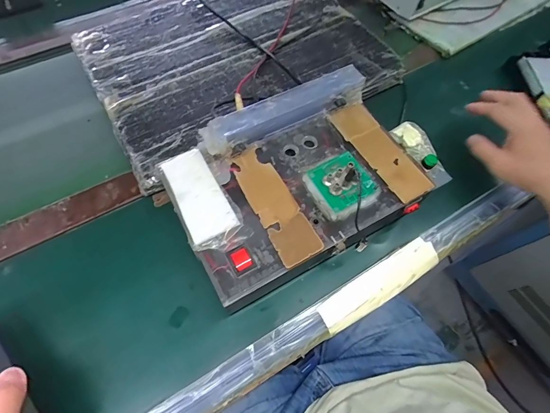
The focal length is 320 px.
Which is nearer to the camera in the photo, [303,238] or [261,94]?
[303,238]

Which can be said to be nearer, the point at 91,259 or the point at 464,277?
the point at 91,259

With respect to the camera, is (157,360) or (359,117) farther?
(359,117)

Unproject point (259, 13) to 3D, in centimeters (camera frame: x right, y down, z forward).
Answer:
(-3.1, -37.6, 62.7)

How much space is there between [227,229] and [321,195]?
120 millimetres

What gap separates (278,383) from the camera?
0.54m

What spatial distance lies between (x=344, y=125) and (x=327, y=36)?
0.26 m

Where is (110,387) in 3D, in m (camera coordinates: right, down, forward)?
(-0.195, 0.215, 0.383)

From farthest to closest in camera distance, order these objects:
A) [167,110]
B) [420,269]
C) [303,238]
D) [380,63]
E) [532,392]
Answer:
[532,392] > [380,63] > [167,110] > [420,269] > [303,238]

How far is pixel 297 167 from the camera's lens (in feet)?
1.36

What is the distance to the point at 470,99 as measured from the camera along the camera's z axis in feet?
1.70

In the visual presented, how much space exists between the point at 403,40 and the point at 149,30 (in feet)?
1.63

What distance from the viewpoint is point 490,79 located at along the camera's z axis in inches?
23.82

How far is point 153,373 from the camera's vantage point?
1.312ft

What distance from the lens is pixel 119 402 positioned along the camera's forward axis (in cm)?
37.8

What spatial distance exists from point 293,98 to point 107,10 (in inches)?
18.85

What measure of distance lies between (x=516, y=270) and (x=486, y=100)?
0.74m

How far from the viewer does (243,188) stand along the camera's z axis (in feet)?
1.31

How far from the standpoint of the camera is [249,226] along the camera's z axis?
0.38 metres

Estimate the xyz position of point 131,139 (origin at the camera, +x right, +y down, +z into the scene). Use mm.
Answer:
(-214, -100, 479)

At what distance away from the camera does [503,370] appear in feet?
3.78

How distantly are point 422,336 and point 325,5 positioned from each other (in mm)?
647

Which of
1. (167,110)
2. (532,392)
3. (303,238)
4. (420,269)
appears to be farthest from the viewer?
(532,392)
